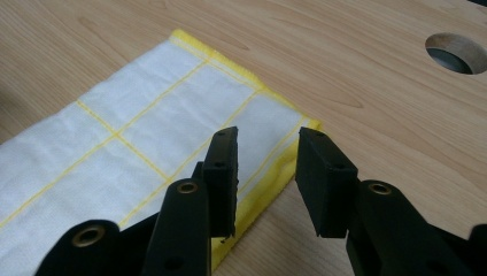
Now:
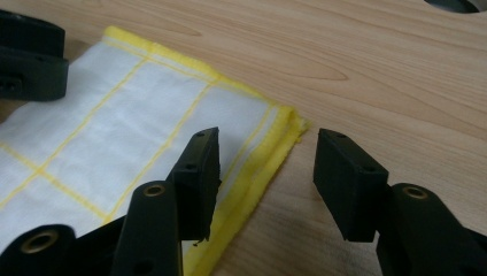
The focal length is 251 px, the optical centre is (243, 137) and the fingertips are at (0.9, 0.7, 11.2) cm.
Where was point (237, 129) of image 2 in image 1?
[277, 129]
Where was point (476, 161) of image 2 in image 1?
[448, 185]
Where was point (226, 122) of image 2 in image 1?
[269, 122]
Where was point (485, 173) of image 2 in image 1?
[453, 194]
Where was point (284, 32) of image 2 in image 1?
[316, 60]
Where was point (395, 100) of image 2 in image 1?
[396, 130]
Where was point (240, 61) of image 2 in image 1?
[280, 77]
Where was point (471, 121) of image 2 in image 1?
[450, 156]
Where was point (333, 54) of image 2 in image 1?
[353, 86]
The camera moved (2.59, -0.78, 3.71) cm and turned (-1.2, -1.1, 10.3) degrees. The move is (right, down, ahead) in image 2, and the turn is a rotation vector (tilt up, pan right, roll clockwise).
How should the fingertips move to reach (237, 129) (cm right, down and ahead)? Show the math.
In image 1: (277, 129)
Lens distortion: small
Without the rotation = (277, 129) rotated by (1.2, 1.1, -10.3) degrees = (279, 117)
Parallax in x = 279 - 237 = 42 px
Pixels from centre = 279 - 243 = 36 px
Depth = (focal length · move right - pixels from centre · move ahead) / parallax = (251 · 2.59 - 36 · 3.71) / 42 = (650.09 - 133.56) / 42 = 516.53 / 42 = 12.3 cm
Right of the camera = (x - centre x) · depth / focal length = (237 - 243) · 12.3 / 251 = -0.3 cm
Down from the camera = (y - centre y) · depth / focal length = (129 - 137) · 12.3 / 251 = -0.4 cm
From the fingertips = (right, down, depth) - fingertips = (-0.3, -0.4, 12.3) - (0.9, 0.7, 11.2) = (-1.2, -1.1, 1.1) cm
If I closed now, would that point be between the fingertips? maybe
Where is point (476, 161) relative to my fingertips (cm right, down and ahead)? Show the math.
In image 1: (448, 185)
Lens distortion: small
Without the rotation = (448, 185) rotated by (1.2, 1.1, -10.3) degrees = (461, 142)
Parallax in y = 142 - 161 = -19 px
Pixels from centre = 142 - 137 = 5 px
Depth = (focal length · move down - pixels from centre · move ahead) / parallax = (251 · (-0.78) - 5 · 3.71) / (-19) = (-195.78 - 18.55) / (-19) = -214.33 / (-19) = 11.3 cm
Right of the camera = (x - centre x) · depth / focal length = (476 - 243) · 11.3 / 251 = 10.5 cm
Down from the camera = (y - centre y) · depth / focal length = (161 - 137) · 11.3 / 251 = 1.1 cm
From the fingertips = (right, down, depth) - fingertips = (10.5, 1.1, 11.3) - (0.9, 0.7, 11.2) = (9.6, 0.4, 0.1) cm
If I closed now, would that point be between the fingertips? no
